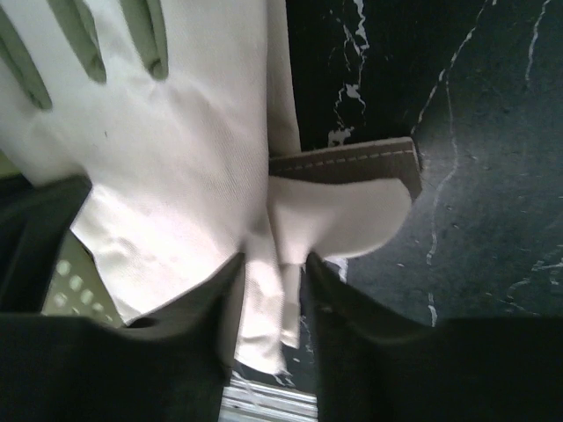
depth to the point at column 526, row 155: 12.7 cm.
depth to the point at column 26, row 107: 14.2 cm.
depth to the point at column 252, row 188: 12.3 cm.
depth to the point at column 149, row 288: 21.0 cm.
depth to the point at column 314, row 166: 14.3 cm.
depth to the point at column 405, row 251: 17.1 cm.
